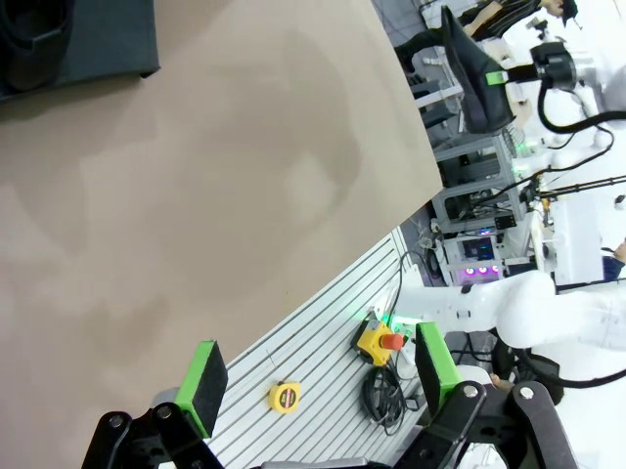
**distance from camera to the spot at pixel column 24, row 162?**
27.5 cm

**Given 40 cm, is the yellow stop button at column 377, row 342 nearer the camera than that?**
no

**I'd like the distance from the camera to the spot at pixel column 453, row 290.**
80.7 cm

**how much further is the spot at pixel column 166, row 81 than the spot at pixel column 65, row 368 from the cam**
11.7 cm

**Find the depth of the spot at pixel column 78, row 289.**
30.9 cm

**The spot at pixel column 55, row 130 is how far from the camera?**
30.0 cm

